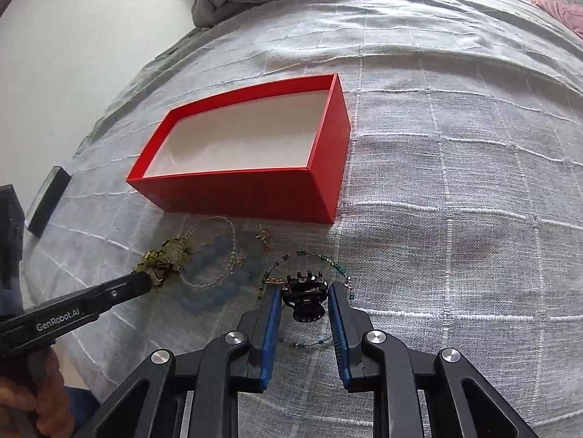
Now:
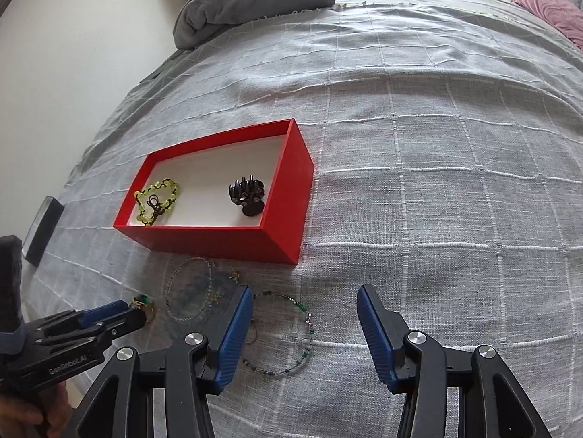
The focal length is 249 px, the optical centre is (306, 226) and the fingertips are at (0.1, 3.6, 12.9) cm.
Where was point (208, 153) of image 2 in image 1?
[239, 108]
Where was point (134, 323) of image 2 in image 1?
[139, 288]
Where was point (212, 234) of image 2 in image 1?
[246, 180]
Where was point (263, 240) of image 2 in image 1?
[308, 186]
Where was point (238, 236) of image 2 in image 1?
[279, 180]
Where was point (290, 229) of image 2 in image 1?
[331, 182]
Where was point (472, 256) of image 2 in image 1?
[512, 225]
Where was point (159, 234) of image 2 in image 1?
[181, 186]
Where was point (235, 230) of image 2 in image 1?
[277, 171]
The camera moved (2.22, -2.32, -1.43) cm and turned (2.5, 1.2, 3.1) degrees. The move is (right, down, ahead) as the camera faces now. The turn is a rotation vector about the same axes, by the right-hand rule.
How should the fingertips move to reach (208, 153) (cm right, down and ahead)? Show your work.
Same point in image 1: (239, 108)
Lens distortion: too large to triangulate
Depth by eye ≈ 20.9 cm
Right of the camera ≈ -9.0 cm
Down from the camera ≈ -6.7 cm
Offset = (right, down, depth) − fingertips = (-9.0, -6.7, 20.9) − (0.1, 3.6, 12.9) = (-9.1, -10.3, 8.0) cm
Between the fingers? no
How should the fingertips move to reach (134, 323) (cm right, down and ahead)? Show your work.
Same point in image 1: (139, 288)
Lens distortion: too large to triangulate
Depth by eye ≈ 16.7 cm
Right of the camera ≈ -15.0 cm
Down from the camera ≈ 8.4 cm
Offset = (right, down, depth) − fingertips = (-15.0, 8.4, 16.7) − (0.1, 3.6, 12.9) = (-15.1, 4.8, 3.8) cm
Between the fingers? no
